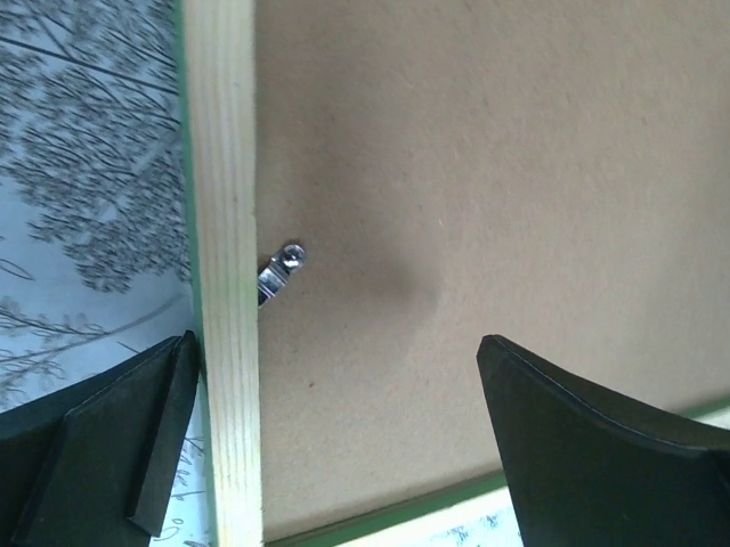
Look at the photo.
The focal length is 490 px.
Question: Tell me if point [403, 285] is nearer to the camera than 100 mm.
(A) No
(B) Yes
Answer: A

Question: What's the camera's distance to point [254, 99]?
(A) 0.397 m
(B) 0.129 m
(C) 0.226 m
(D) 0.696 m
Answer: B

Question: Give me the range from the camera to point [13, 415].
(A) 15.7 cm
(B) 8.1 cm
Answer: B

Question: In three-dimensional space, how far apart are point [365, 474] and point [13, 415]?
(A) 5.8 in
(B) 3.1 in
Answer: A

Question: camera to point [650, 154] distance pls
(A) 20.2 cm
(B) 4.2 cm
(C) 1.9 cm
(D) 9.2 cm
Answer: A

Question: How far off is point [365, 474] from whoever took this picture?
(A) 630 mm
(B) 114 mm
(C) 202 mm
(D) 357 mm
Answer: C

